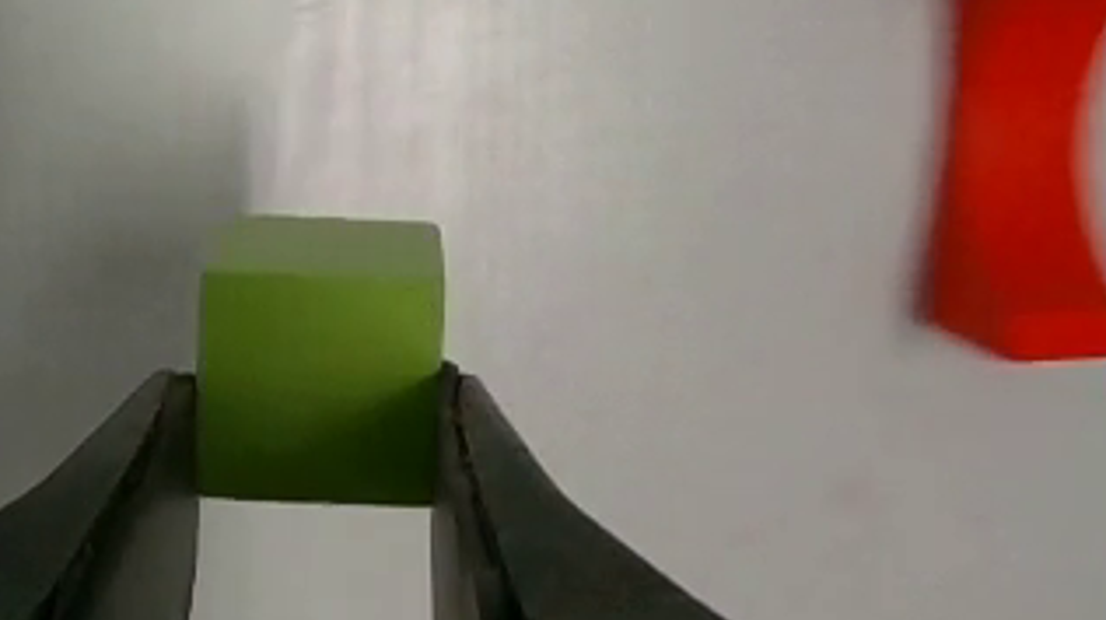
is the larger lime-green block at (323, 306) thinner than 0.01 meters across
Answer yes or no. no
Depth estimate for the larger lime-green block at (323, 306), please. It's 138 millimeters away.
